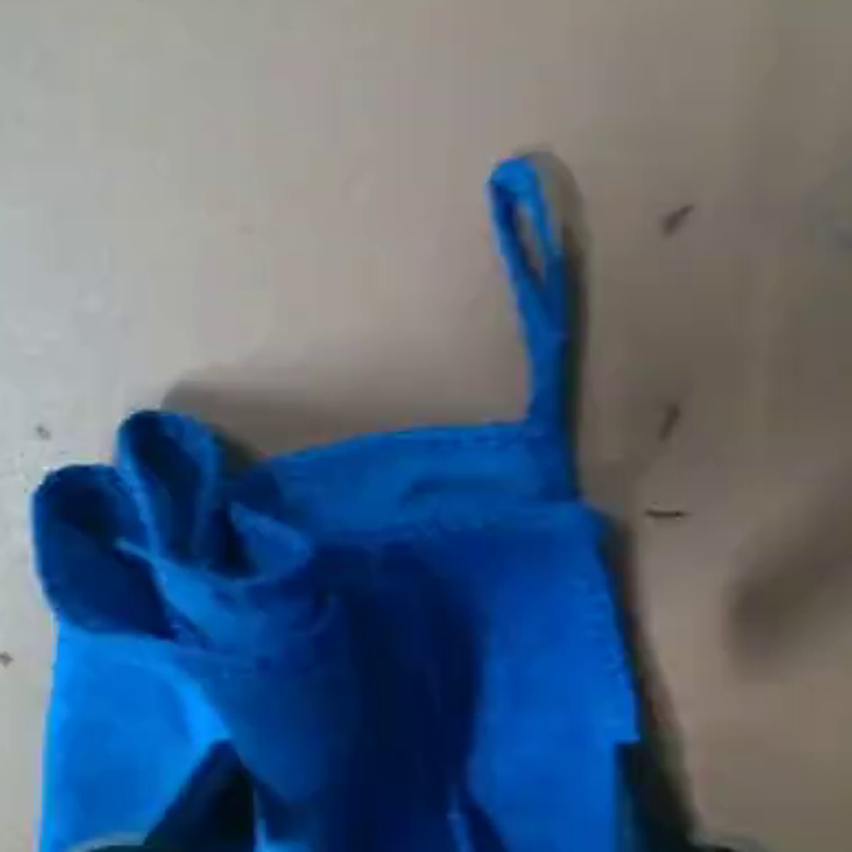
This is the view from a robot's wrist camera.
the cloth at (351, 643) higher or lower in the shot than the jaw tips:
higher
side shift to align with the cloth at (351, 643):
left 16 millimeters
